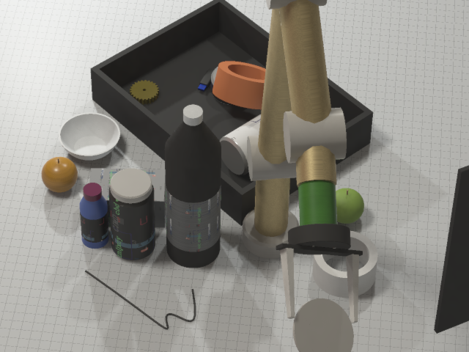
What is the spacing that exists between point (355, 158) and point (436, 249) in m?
0.244

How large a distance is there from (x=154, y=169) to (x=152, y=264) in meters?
0.165

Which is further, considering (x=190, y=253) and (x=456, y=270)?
(x=190, y=253)

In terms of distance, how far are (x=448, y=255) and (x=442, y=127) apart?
667 mm

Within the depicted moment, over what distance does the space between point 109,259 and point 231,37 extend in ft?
1.866

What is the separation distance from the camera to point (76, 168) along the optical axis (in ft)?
9.829

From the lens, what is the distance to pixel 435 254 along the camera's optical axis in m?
2.916

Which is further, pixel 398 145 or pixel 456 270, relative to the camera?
pixel 398 145

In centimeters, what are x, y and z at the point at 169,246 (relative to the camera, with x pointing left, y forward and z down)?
(10.5, 288.3, 11.5)

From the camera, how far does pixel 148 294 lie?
284.7 centimetres

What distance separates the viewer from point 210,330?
9.179 feet

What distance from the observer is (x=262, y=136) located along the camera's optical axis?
2714 mm

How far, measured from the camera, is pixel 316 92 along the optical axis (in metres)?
2.403

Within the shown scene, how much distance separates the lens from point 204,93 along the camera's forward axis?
3.170 meters

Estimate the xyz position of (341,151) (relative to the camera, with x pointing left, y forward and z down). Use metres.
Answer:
(-0.145, 2.420, -0.033)

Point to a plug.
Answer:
[206, 81]

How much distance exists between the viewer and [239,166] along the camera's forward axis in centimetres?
299.9

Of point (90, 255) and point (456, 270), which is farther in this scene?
point (90, 255)
